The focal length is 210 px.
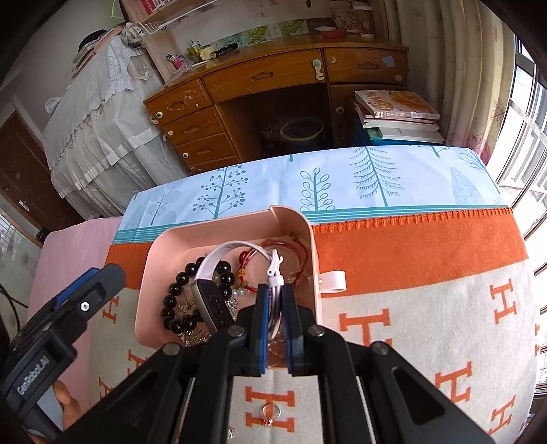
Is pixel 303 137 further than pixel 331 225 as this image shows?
Yes

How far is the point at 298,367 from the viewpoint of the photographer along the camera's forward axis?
67mm

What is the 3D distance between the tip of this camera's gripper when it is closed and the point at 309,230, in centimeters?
5.8

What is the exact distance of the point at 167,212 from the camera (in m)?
0.30

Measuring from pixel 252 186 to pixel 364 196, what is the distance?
145 millimetres

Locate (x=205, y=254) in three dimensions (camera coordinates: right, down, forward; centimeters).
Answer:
(-8.0, 2.3, 23.3)

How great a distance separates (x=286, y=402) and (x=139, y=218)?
353 millimetres

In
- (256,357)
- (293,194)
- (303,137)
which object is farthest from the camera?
(303,137)

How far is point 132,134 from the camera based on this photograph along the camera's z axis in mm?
817

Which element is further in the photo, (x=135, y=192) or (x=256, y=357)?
(x=135, y=192)

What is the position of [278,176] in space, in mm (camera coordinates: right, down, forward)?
(6, -78, 271)

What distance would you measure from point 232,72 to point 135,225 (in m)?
0.71

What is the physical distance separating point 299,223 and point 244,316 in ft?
0.34

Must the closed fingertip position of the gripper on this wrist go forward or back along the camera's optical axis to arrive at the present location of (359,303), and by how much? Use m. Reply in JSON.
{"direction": "forward", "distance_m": 0.038}

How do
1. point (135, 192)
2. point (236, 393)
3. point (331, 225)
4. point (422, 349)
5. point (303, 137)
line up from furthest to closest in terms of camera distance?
point (135, 192) → point (303, 137) → point (331, 225) → point (236, 393) → point (422, 349)

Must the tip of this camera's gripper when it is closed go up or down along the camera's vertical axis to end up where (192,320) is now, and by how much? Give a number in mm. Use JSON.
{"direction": "down", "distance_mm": 42}

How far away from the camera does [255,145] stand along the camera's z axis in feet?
3.90

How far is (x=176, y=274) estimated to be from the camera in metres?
0.23

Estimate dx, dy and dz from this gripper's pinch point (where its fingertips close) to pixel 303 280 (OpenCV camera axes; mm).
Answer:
(25, 4, 55)

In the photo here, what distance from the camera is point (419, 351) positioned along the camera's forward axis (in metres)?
0.13

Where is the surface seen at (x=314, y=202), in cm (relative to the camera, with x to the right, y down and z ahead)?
(4.6, -3.8, 23.5)

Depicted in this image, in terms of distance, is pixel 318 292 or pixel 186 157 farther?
pixel 186 157

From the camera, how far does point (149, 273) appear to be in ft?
0.64

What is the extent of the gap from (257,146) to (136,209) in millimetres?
1037

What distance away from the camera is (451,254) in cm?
15.7

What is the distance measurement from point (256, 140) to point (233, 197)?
1.07 meters

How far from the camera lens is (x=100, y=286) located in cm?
9.3
